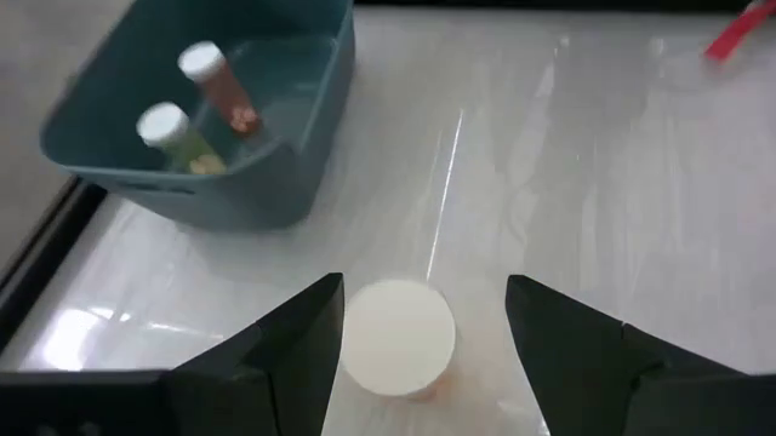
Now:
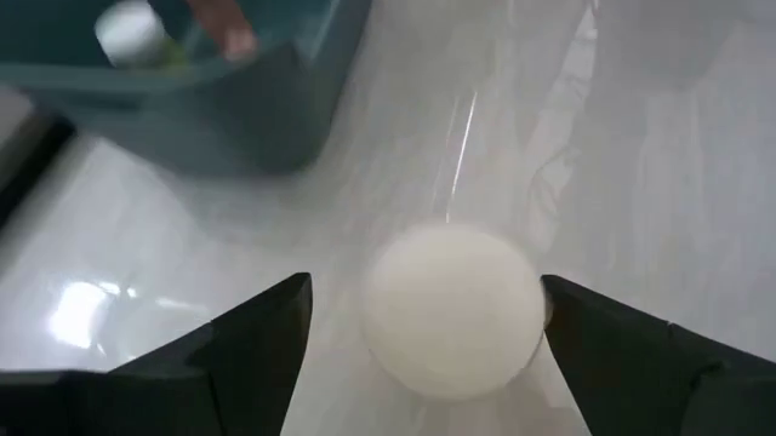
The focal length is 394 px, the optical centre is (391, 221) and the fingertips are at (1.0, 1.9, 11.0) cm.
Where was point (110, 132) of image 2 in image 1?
[145, 202]
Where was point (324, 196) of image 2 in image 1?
[314, 244]
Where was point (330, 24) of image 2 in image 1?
[315, 119]
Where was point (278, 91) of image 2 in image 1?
[278, 174]
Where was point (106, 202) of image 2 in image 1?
[135, 250]
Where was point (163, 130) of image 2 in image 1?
[190, 202]
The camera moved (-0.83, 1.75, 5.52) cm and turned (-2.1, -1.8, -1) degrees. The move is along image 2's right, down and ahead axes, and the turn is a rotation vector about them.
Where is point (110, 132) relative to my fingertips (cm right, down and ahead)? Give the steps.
Same point in image 1: (145, 202)
Lens distortion: small
Without the rotation = (145, 202) rotated by (2.1, 1.8, 1) degrees = (162, 184)
Shift in x = 162 − 110 = 52 px
Pixels from centre = 162 − 391 = -229 px
Depth = (focal length × move right − pixels from centre × move ahead) ÷ shift = (394 × (-0.83) − (-229) × 5.52) ÷ 52 = (-327.02 − (-1264.08)) ÷ 52 = 937.06 ÷ 52 = 18.0 cm
Right of the camera = (x − centre x) × depth ÷ focal length = (110 − 391) × 18.0 ÷ 394 = -12.8 cm
Down from the camera = (y − centre y) × depth ÷ focal length = (132 − 221) × 18.0 ÷ 394 = -4.1 cm
From the fingertips = (right, down, depth) − fingertips = (-12.8, -4.1, 18.0) − (1.0, 1.9, 11.0) = (-13.8, -6.0, 7.0) cm
Would closing now pinch that exact spot? no
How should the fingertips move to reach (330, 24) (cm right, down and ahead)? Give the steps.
Same point in image 1: (315, 119)
Lens distortion: small
Without the rotation = (315, 119) rotated by (2.1, 1.8, 1) degrees = (329, 103)
Shift in y = 103 − 24 = 79 px
Pixels from centre = 103 − 221 = -118 px
Depth = (focal length × move down − pixels from centre × move ahead) ÷ shift = (394 × 1.75 − (-118) × 5.52) ÷ 79 = (689.5 − (-651.36)) ÷ 79 = 1340.86 ÷ 79 = 17.0 cm
Right of the camera = (x − centre x) × depth ÷ focal length = (330 − 391) × 17.0 ÷ 394 = -2.6 cm
Down from the camera = (y − centre y) × depth ÷ focal length = (24 − 221) × 17.0 ÷ 394 = -8.5 cm
From the fingertips = (right, down, depth) − fingertips = (-2.6, -8.5, 17.0) − (1.0, 1.9, 11.0) = (-3.6, -10.4, 6.0) cm
Would closing now pinch that exact spot? no
